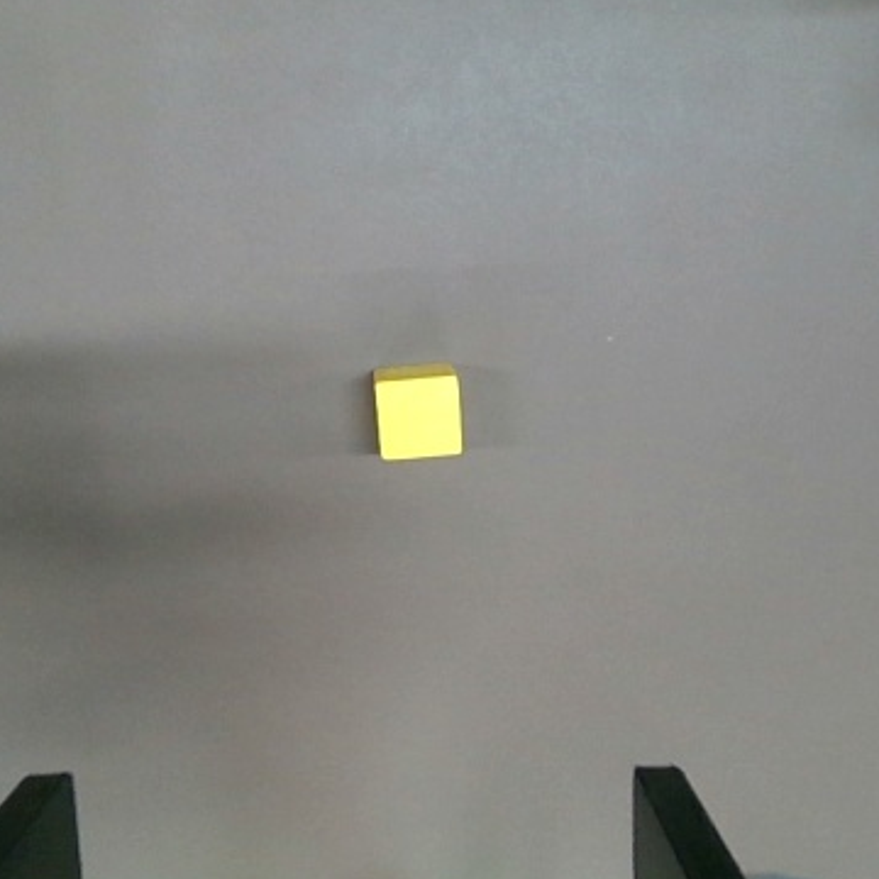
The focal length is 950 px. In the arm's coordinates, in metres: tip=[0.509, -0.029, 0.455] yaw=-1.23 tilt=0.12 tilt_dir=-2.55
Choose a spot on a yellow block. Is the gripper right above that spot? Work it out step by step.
Yellow block: pixel (416, 396)
Where the gripper would land: (371, 371)
Error right in the picture: about 0.026 m
Error up in the picture: about -0.009 m
Picture right, in the arm's axes = (cos(yaw), sin(yaw)) = (cos(-1.23), sin(-1.23)) = (0.334, -0.942)
Picture up, in the arm's axes = (-sin(yaw), cos(yaw)) = (0.942, 0.334)
Move = error right * picture right + error up * picture up = 0.026 * (0.334, -0.942) + (-0.009) * (0.942, 0.334) = (0.000, -0.027) m
New position = tip + move = (0.509, -0.029) + (0.000, -0.027) = (0.509, -0.056) m
Length of the move = sqrt(0.000^2 + (-0.027)^2) = 0.027 m
Lined up (within 0.02 m)? 0.027 >= 0.02, so no
